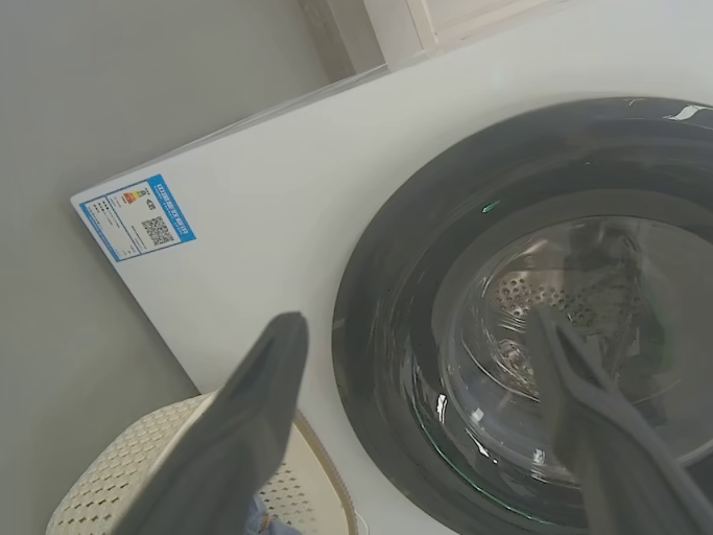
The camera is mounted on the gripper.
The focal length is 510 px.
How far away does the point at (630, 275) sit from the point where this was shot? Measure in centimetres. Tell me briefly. Its depth is about 44.3 cm.
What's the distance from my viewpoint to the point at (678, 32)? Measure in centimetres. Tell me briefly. It's 32.1 cm away.
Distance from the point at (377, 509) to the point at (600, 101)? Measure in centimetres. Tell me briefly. Straight line: 53.5 cm.
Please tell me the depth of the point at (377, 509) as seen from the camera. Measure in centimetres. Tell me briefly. It's 64.0 cm away.
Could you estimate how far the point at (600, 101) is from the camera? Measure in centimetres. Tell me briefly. Maybe 33.8 cm.
